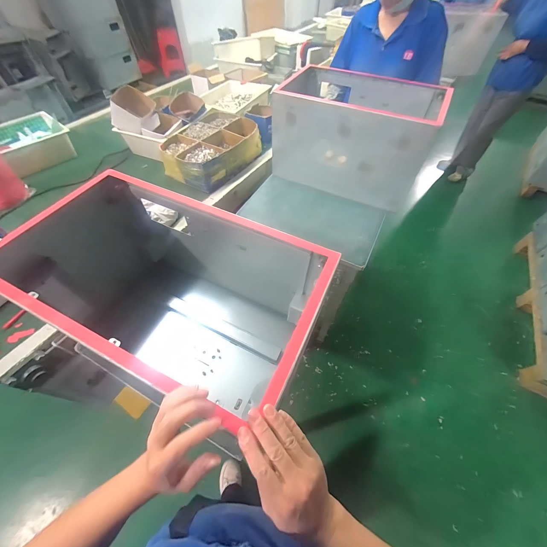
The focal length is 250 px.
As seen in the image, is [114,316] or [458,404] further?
[458,404]

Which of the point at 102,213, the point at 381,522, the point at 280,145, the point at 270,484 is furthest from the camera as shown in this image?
the point at 381,522

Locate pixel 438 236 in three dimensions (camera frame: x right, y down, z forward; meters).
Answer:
(1.319, -0.298, 1.984)

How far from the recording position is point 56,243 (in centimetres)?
48.7

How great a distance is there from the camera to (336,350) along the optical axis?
4.426 feet

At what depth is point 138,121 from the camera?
104.3 cm

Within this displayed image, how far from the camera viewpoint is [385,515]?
1044mm

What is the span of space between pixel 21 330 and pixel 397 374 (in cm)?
148.1

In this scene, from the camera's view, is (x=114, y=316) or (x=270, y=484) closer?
(x=270, y=484)

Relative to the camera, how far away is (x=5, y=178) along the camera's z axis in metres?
0.929

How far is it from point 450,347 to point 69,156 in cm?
216.2

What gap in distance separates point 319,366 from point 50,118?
5.892ft

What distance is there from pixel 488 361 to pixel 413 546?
35.27 inches

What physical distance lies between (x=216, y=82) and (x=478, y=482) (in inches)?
91.67

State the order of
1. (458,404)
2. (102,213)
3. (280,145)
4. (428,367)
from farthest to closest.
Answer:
1. (428,367)
2. (458,404)
3. (280,145)
4. (102,213)

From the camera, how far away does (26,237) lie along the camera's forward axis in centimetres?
44.3

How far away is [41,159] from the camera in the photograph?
1.028 m

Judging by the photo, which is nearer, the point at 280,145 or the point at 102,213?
the point at 102,213

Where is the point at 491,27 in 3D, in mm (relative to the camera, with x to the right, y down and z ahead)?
(1356, -1534, 1549)

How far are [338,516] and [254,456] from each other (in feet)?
0.382

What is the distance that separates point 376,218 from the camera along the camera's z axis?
91.5 centimetres

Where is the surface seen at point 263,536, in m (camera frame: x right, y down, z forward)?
(-0.015, 0.382, 0.361)

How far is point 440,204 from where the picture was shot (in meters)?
2.059
